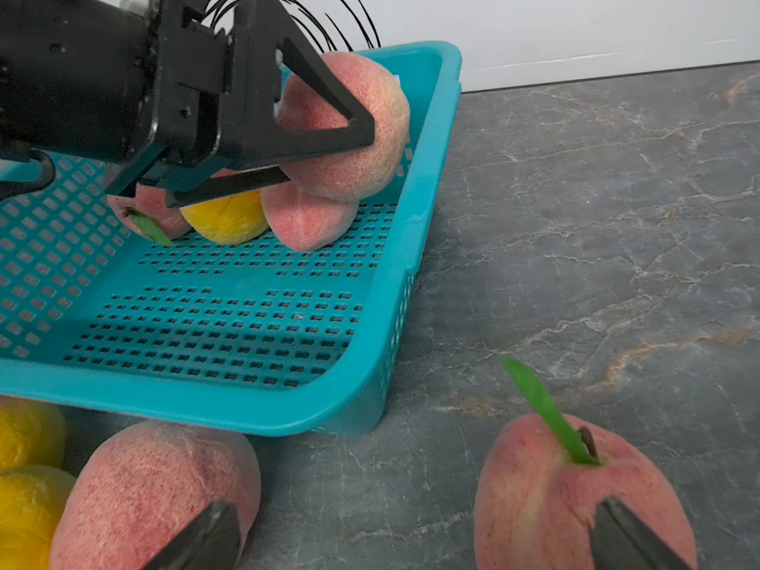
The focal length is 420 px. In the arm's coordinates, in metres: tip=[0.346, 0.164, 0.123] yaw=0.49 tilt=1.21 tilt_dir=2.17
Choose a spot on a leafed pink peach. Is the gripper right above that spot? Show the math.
Leafed pink peach: at (542, 511)
Going straight down, the gripper lands at: (474, 536)
Error right in the image ≈ 0.025 m
Error up in the image ≈ 0.004 m
Image right, in the arm's axes = (cos(yaw), sin(yaw)) = (cos(0.49), sin(0.49)) = (0.882, 0.471)
Image up, in the arm's axes = (-sin(yaw), cos(yaw)) = (-0.471, 0.882)
Move = error right × image right + error up × image up = 0.025 × (0.882, 0.471) + 0.004 × (-0.471, 0.882) = (0.020, 0.015) m
Target = tip + move = (0.346, 0.164) + (0.020, 0.015) = (0.366, 0.179) m
Distance to move = √(0.020² + 0.015²) = 0.025 m
Lined up (within 0.02 m)? 0.025 ≥ 0.02, so no
